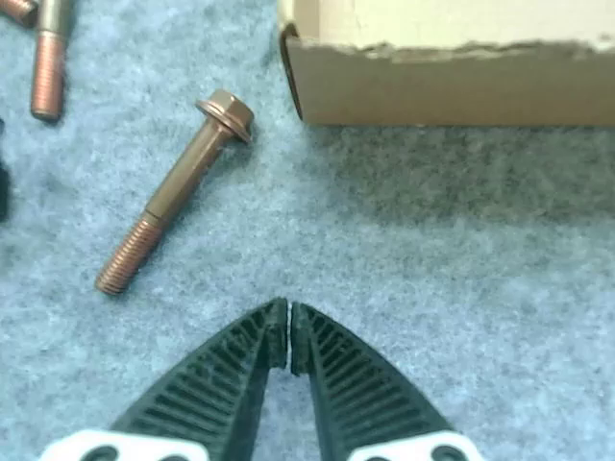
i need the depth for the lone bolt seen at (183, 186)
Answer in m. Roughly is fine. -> approx. 0.14 m
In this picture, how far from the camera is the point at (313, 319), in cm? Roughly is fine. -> approx. 12 cm
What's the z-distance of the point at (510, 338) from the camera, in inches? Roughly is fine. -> approx. 5 in
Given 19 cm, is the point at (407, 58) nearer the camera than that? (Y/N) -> Y
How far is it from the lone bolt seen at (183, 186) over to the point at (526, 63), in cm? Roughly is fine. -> approx. 10 cm
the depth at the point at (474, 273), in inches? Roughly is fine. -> approx. 5 in
